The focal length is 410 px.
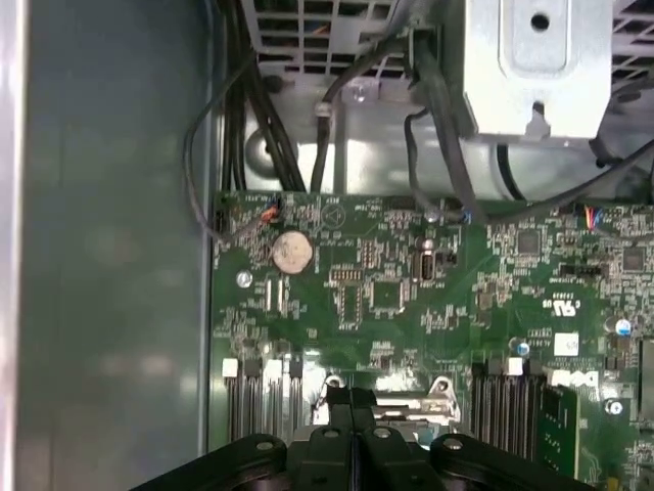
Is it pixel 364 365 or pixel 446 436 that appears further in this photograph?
pixel 364 365

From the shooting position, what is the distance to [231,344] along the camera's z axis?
0.204 metres

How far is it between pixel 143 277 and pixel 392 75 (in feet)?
0.523

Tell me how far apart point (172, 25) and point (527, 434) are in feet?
0.812

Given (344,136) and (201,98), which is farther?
(344,136)

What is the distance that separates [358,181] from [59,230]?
0.160 m

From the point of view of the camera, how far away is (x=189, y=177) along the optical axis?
0.529 ft

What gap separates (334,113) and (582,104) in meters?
0.125

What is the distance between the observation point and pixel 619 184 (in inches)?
8.79

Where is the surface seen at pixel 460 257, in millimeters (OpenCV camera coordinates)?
(70, 3, 210)

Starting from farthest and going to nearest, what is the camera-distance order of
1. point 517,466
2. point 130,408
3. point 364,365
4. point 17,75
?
point 364,365 > point 130,408 > point 517,466 > point 17,75

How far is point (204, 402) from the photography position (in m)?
0.202

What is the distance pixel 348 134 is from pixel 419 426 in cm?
15.6

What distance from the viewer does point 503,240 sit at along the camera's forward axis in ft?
0.692

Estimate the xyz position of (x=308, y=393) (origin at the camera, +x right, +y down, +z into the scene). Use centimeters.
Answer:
(-0.9, 7.2, 20.5)

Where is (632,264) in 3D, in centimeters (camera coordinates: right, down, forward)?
(16.4, 0.7, 21.4)

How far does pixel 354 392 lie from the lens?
14.8 centimetres

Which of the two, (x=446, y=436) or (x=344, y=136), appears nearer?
(x=446, y=436)

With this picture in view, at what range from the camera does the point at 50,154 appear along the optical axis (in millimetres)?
80

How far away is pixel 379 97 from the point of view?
22.1cm

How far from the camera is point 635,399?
214 millimetres

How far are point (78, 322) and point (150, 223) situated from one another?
0.158ft

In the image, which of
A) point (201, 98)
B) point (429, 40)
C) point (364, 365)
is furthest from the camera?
point (364, 365)
